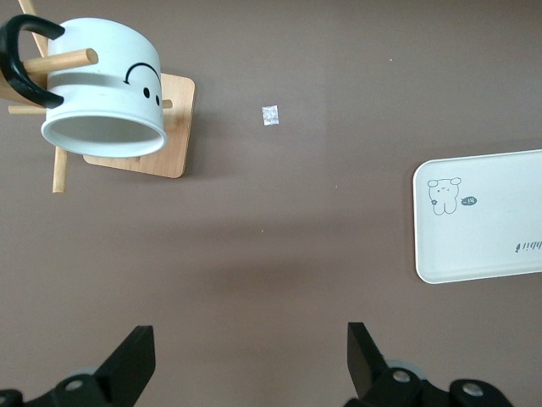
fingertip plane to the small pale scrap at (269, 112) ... 39.4 cm
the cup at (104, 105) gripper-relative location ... Left by 11.6 cm; up by 13.1 cm; forward by 9.0 cm
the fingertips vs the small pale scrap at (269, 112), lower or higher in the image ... Lower
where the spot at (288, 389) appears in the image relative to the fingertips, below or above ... Below
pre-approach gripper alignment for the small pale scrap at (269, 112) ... Right by 0.3 cm; up by 18.5 cm
